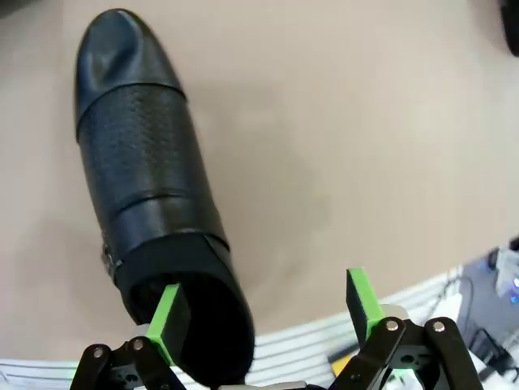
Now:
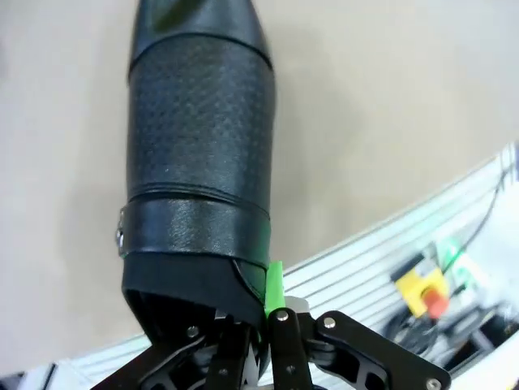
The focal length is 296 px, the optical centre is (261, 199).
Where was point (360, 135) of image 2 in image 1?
[356, 238]
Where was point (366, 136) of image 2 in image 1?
[359, 240]
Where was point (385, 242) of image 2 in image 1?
[333, 326]
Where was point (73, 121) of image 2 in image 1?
hidden
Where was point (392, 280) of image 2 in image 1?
[329, 361]
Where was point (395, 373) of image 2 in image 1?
on the gripper
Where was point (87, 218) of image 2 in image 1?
[96, 243]
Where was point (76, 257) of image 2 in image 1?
[68, 276]
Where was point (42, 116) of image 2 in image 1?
hidden
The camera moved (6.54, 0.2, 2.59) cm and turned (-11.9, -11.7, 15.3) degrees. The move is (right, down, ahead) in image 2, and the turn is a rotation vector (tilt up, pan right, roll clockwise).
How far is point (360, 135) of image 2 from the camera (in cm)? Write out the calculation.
Match in image 1: (356, 238)
Lens distortion: too large to triangulate
Depth by eye ~ 22.2 cm
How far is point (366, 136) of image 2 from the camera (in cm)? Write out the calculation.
Match in image 1: (359, 240)
Lens distortion: too large to triangulate
Depth by eye ~ 22.3 cm
